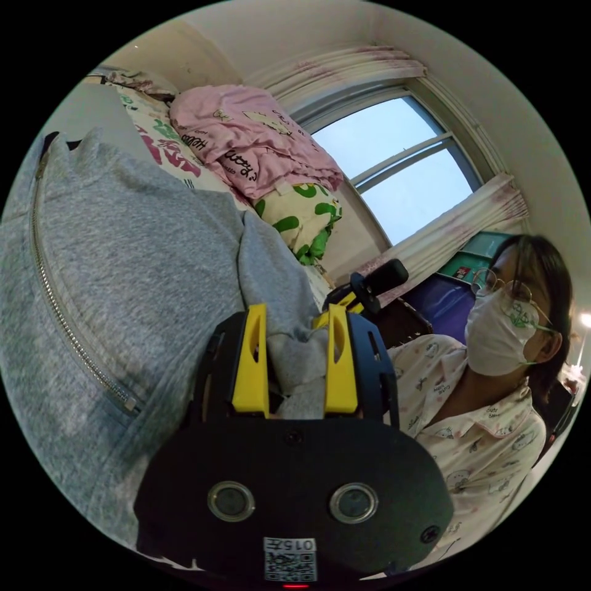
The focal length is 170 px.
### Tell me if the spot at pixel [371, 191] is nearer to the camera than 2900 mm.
Yes.

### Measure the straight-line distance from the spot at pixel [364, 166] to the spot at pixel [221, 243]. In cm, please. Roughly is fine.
About 242 cm.

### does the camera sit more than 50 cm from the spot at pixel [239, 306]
No.

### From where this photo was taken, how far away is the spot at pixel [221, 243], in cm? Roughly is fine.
About 35 cm.

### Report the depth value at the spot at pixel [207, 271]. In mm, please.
About 271 mm.

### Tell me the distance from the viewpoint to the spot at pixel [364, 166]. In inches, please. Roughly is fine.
About 70 in.

